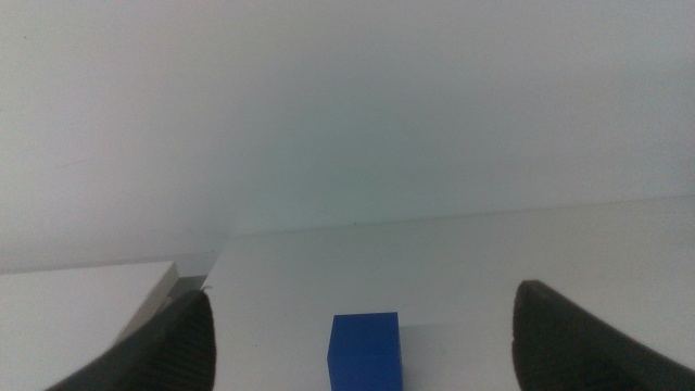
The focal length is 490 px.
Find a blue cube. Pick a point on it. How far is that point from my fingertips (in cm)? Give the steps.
Where the fingertips would meet: at (363, 323), depth ~ 11.9 cm
Blue cube: at (365, 369), depth ~ 34.0 cm
Forward = object depth - fingertip depth = 34.0 - 11.9 = 22.1 cm
Right of the fingertips ~ 0.9 cm
Down from the fingertips ~ 8.9 cm
Straight-line distance = sqrt(forward**2 + right**2 + down**2) = sqrt(22.1**2 + 0.9**2 + 8.9**2) = 23.8 cm
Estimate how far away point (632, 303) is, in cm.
43.8
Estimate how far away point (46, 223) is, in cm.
66.2
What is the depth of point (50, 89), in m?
0.59
